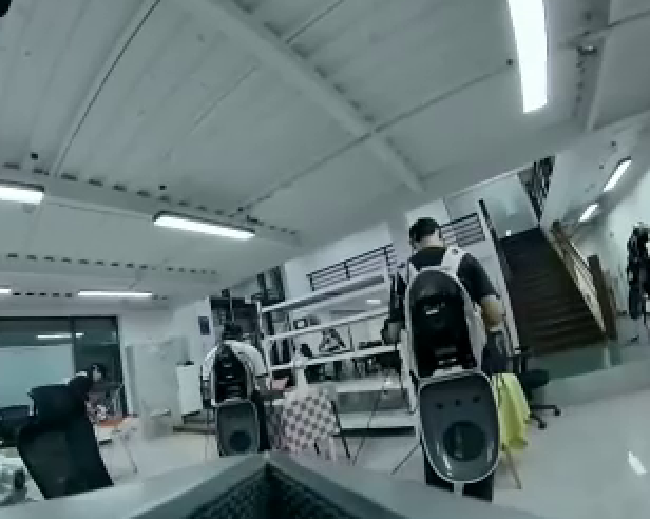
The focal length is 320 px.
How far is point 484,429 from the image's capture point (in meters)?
1.18

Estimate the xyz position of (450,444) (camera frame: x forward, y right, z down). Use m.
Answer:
(1.225, 0.569, 0.775)

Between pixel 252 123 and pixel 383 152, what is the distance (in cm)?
121.6

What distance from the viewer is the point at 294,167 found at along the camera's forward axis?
10.253ft

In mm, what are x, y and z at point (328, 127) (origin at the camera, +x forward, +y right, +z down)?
(2668, 46, -1120)

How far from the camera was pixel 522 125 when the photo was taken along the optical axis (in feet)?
10.17

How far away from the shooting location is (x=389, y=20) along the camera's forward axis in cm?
176.2

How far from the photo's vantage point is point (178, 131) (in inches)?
86.53

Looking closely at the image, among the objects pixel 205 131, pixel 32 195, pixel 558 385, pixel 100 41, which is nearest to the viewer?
pixel 100 41

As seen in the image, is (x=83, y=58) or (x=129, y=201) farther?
(x=129, y=201)

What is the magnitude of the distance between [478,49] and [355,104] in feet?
3.25

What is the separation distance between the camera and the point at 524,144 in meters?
3.37

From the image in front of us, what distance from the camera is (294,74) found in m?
1.80

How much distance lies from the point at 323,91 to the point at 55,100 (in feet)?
5.64

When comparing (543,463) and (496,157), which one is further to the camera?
(496,157)

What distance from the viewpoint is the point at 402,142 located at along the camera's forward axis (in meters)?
3.09

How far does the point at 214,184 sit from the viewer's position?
2997mm

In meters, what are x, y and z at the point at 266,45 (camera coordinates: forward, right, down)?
(1.545, -0.270, -1.150)

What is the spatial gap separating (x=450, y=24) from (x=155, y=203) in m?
2.83

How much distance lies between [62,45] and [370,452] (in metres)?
4.03

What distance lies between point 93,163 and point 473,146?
3728 millimetres

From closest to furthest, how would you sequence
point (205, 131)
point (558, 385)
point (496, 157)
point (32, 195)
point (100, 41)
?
1. point (100, 41)
2. point (32, 195)
3. point (205, 131)
4. point (558, 385)
5. point (496, 157)

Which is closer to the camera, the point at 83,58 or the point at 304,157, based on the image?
the point at 83,58
